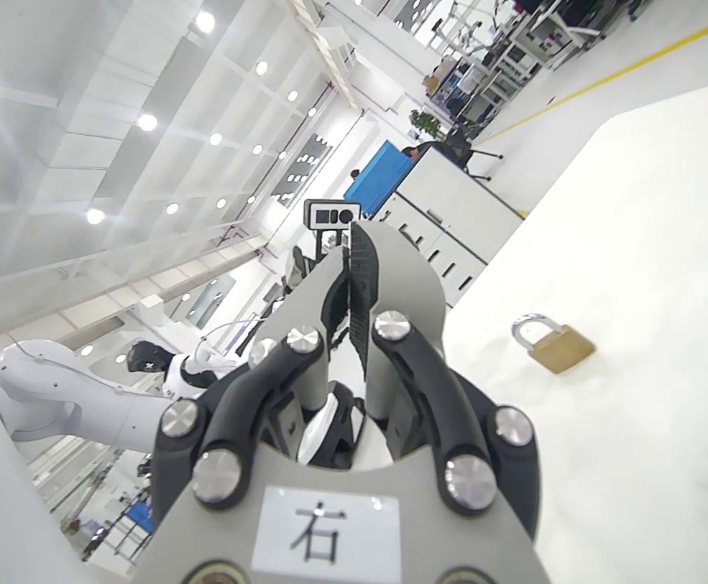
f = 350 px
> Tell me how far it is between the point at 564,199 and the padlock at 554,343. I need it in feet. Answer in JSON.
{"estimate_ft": 1.0}
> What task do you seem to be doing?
Possibly getting ready to pick up the padlock
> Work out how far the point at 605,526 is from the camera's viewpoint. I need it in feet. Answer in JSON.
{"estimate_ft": 0.7}
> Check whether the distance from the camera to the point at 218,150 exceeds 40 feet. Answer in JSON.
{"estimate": false}
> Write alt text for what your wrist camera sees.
A closed robot gripper beside a white tabletop holding a brass padlock, in a large bright workshop.
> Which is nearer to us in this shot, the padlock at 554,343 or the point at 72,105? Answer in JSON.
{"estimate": "padlock at 554,343"}
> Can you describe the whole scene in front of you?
My gripper fills the middle of a tilted view, with its jaws together and a white label on its body. To the right is a white tabletop with a padlock lying on it, and to the left is part of a white robot arm. Behind them is a large indoor space with ceiling lights, white cabinets, workbenches and a yellow floor line.
